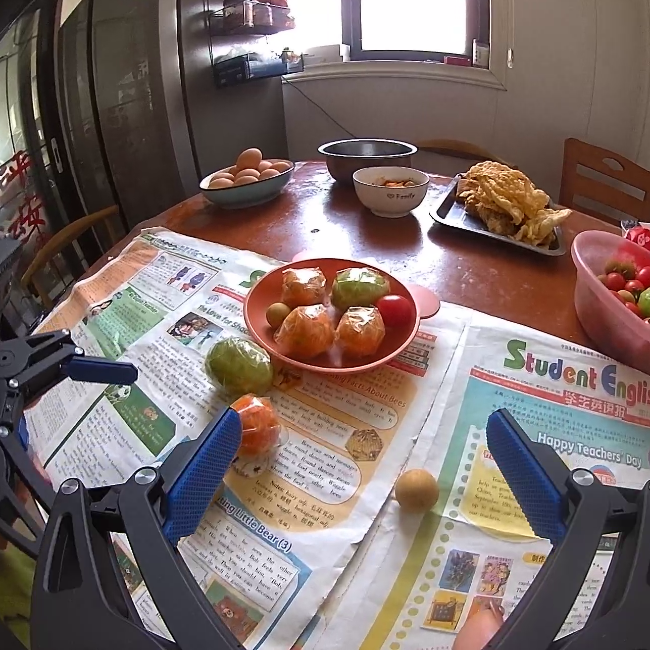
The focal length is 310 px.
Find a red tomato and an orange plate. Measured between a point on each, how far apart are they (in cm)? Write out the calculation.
Red tomato: pixel (396, 309), depth: about 24.9 cm
Orange plate: pixel (264, 293), depth: about 28.3 cm
Gap in the image plane: about 12.2 cm
Depth gap = 28.3 - 24.9 = 3.4 cm
Distance = sqrt(gap in the image plane^2 + depth gap^2) = sqrt(12.2^2 + 3.4^2) = 12.7 cm
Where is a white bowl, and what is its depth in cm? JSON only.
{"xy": [385, 202], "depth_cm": 40.4}
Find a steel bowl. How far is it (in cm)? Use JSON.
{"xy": [346, 156], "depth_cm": 46.6}
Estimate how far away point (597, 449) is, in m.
0.18
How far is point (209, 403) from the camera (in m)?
0.22
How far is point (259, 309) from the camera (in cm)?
27.1
